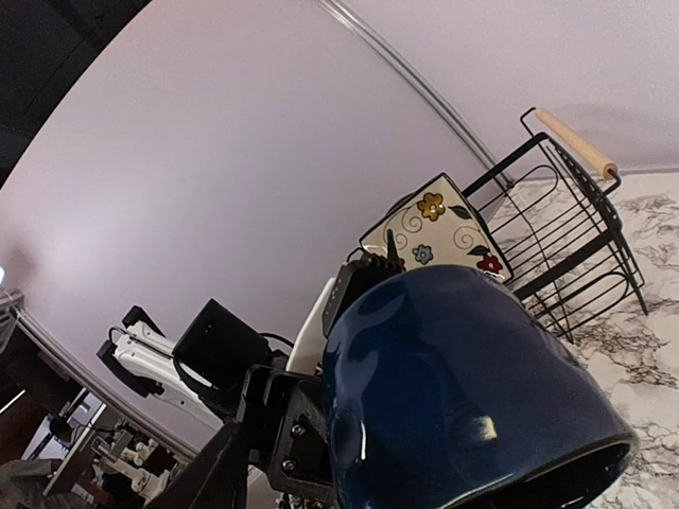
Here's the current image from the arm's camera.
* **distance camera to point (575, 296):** 16.9 inches
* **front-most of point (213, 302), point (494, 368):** Point (494, 368)
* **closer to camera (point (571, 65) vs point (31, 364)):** Point (571, 65)
